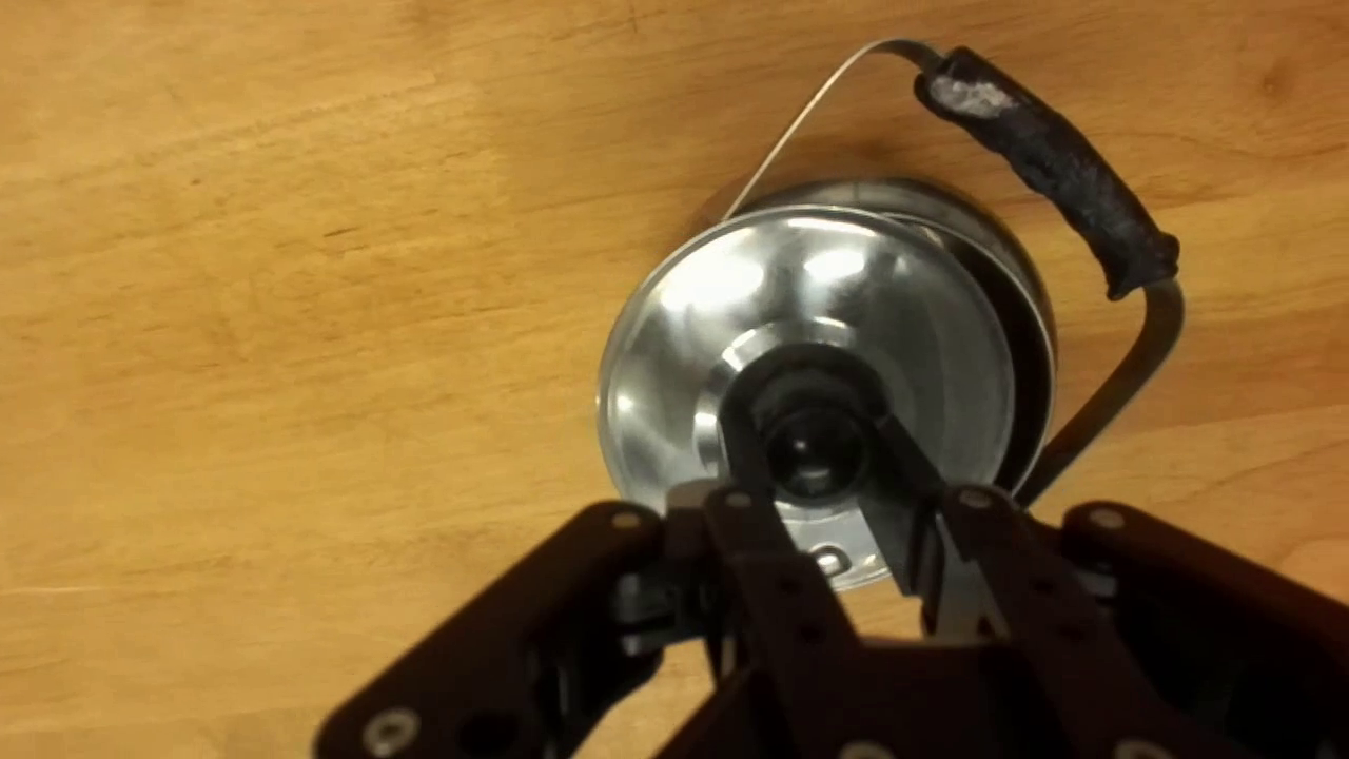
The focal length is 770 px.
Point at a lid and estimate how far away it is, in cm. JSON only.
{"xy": [822, 275], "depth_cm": 16.9}
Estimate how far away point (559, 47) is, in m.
0.230
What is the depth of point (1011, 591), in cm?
9.7
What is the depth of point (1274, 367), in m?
0.253
